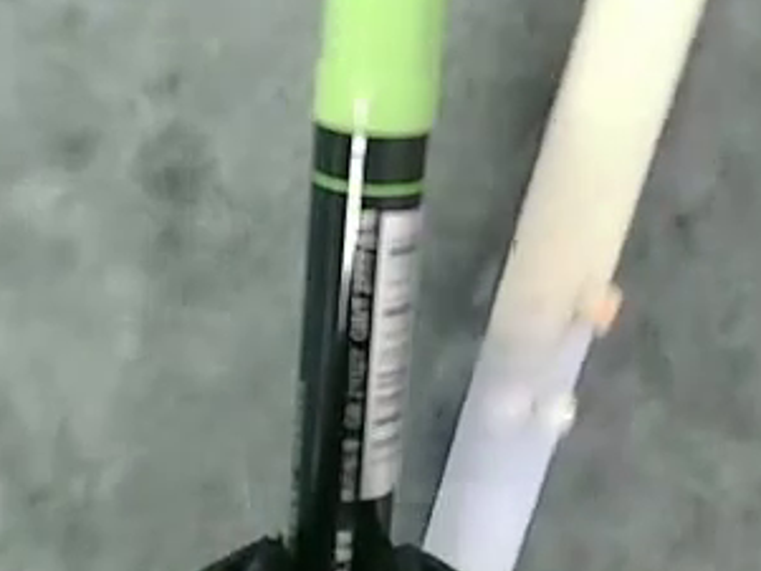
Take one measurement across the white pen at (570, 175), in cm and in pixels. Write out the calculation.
True span ≈ 1.2 cm
Edges: (536, 165), (635, 196)
Span in the image = √((635 − 536)² + (196 − 165)²) = 104 px
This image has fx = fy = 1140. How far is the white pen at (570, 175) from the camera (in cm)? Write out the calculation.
Distance = focal length × true span ÷ span in the image = 1140 × 1.2 ÷ 104 = 13.2 cm
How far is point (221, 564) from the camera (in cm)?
12.1
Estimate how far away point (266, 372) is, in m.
0.15
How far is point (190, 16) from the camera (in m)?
0.13
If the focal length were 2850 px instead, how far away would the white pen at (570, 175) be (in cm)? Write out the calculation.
Distance = focal length × true span ÷ span in the image = 2850 × 1.2 ÷ 104 = 32.9 cm
